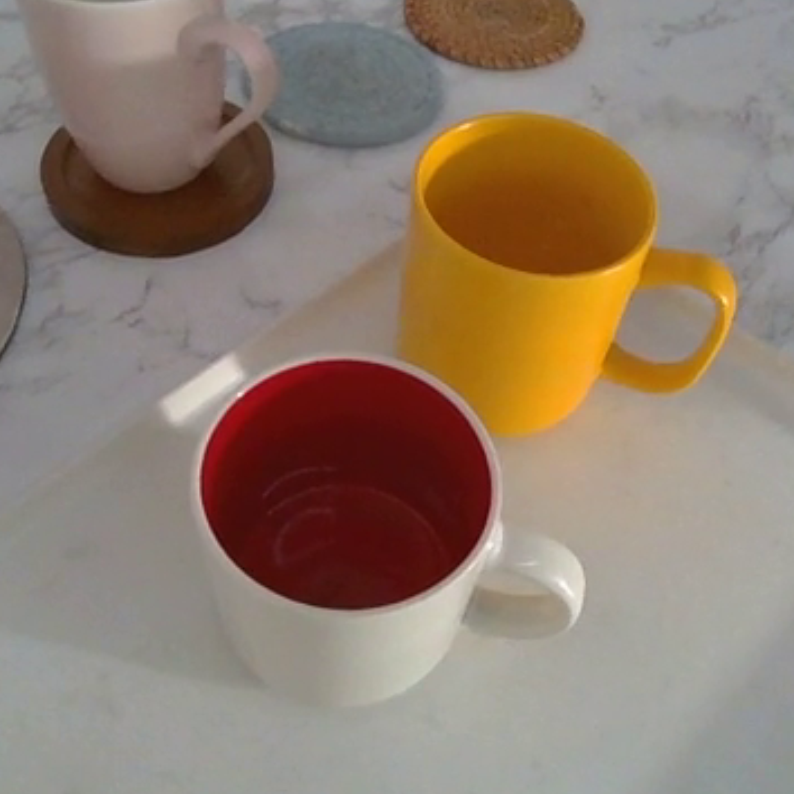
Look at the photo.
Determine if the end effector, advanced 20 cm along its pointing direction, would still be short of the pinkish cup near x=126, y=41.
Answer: Yes.
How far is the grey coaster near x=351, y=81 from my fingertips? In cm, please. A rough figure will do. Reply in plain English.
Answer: Close to 42 cm.
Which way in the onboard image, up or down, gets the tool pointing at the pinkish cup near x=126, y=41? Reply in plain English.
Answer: Up, in the image.
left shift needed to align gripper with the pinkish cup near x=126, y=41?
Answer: Yes.
